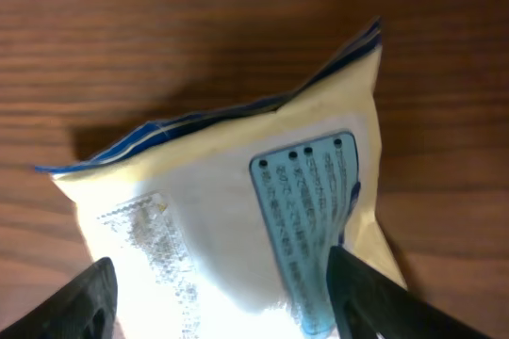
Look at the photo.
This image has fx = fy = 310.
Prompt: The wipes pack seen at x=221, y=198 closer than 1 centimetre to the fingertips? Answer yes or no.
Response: no

